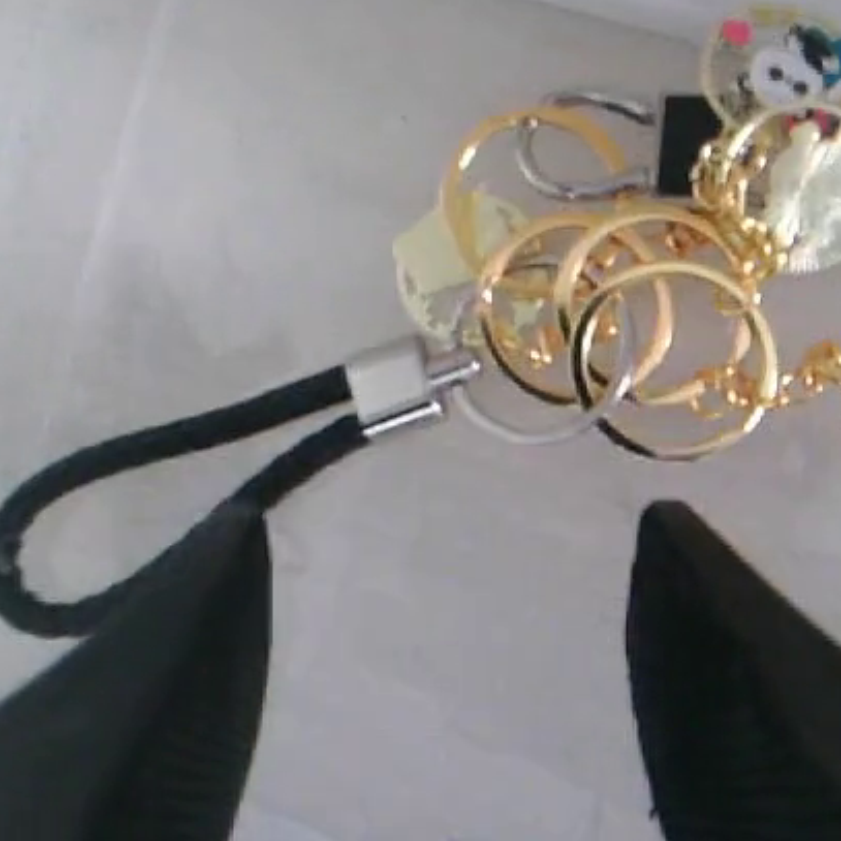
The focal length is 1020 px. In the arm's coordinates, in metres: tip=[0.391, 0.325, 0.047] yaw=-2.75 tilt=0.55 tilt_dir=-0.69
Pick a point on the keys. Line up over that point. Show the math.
Keys: pixel (596, 298)
Spot straight below the gripper: (536, 528)
Offset right in the picture: about 0.013 m
Offset up in the picture: about 0.036 m
Picture right, in the arm's axes = (cos(yaw), sin(yaw)) = (cos(-2.75), sin(-2.75)) = (-0.924, -0.382)
Picture up, in the arm's axes = (-sin(yaw), cos(yaw)) = (0.382, -0.924)
Move = offset right * picture right + offset up * picture up = 0.013 * (-0.924, -0.382) + 0.036 * (0.382, -0.924) = (0.002, -0.038) m
Target = tip + move = (0.391, 0.325) + (0.002, -0.038) = (0.393, 0.287) m
Length of the move = sqrt(0.002^2 + (-0.038)^2) = 0.038 m
Lined up before the move (within 0.02 m)? 0.038 >= 0.02, so no
